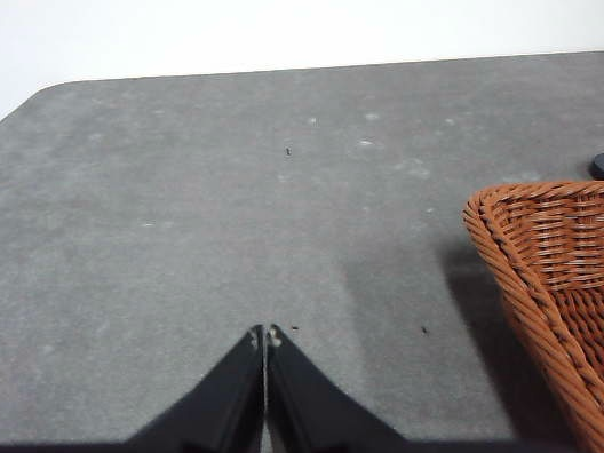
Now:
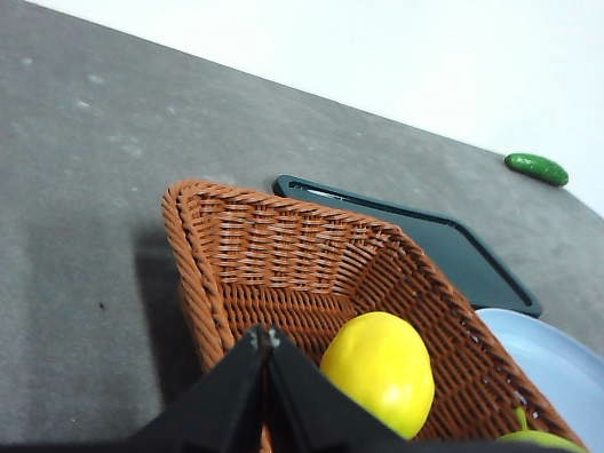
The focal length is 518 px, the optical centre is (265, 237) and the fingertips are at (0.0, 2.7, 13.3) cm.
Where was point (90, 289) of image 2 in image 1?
[411, 315]
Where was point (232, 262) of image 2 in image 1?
[559, 266]
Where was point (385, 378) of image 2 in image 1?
out of view
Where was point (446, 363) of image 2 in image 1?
out of view
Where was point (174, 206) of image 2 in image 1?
[478, 218]
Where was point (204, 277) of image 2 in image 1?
[531, 288]
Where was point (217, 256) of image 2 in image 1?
[539, 262]
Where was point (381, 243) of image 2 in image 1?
out of view
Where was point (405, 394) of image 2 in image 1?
out of view
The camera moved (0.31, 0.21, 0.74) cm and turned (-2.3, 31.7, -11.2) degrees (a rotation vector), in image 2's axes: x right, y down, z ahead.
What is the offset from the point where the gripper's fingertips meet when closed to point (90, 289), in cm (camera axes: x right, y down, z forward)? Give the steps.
Match in image 1: (411, 315)
Lens distortion: small, but the point shifts too little to triangulate reliably
Estimated depth ≈ 29.6 cm
Right of the camera = (x − centre x) × depth / focal length = (90 − 265) × 29.6 / 518 = -10.0 cm
Down from the camera = (y − centre y) × depth / focal length = (289 − 237) × 29.6 / 518 = 3.0 cm
Offset = (right, down, depth) − fingertips = (-10.0, 3.0, 29.6) − (0.0, 2.7, 13.3) = (-10.0, 0.3, 16.3) cm
Between the fingers? no
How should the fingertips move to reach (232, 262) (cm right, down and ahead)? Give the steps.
Match in image 1: (559, 266)
Lens distortion: small
With the camera's turn undone = (559, 266) rotated by (2.3, -31.7, 11.2) degrees = (240, 265)
Shift in x = 240 − 232 = 8 px, too small to triangulate
Estimated depth ≈ 33.7 cm
Right of the camera = (x − centre x) × depth / focal length = (232 − 265) × 33.7 / 518 = -2.1 cm
Down from the camera = (y − centre y) × depth / focal length = (262 − 237) × 33.7 / 518 = 1.6 cm
Offset = (right, down, depth) − fingertips = (-2.1, 1.6, 33.7) − (0.0, 2.7, 13.3) = (-2.1, -1.1, 20.4) cm
Between the fingers? no
